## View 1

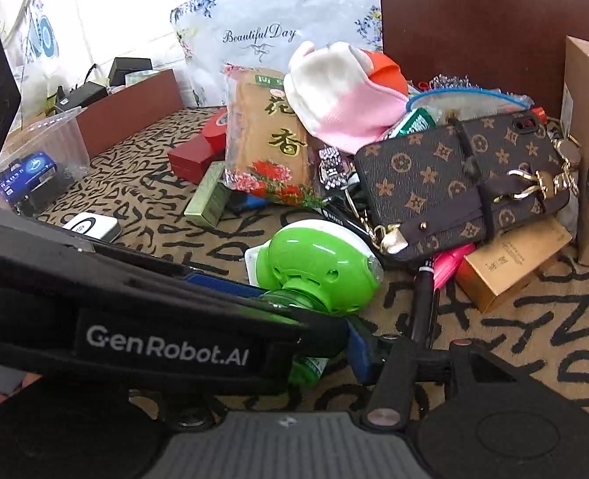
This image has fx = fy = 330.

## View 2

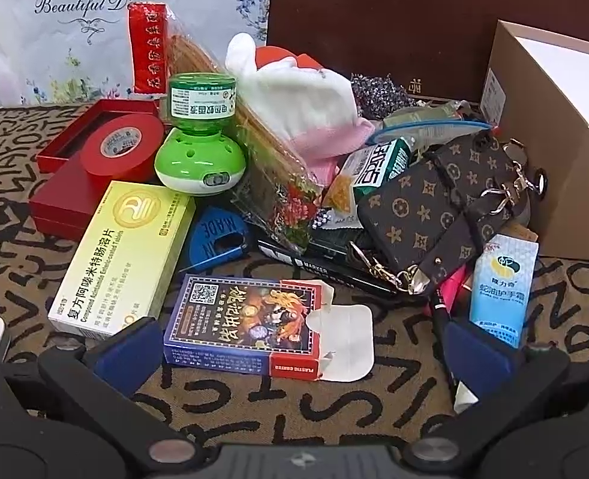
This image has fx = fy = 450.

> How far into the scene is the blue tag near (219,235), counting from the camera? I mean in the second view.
12.7 in
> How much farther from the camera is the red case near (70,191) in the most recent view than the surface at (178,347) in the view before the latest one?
10.4 in
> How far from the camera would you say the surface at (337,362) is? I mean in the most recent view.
10.1 in
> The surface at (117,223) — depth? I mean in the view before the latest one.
12.0 in
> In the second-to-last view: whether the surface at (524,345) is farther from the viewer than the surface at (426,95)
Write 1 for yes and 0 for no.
0
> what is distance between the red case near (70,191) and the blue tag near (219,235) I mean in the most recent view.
5.3 in
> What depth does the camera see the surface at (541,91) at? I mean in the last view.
12.7 in
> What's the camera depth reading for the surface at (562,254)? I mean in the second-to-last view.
6.8 in
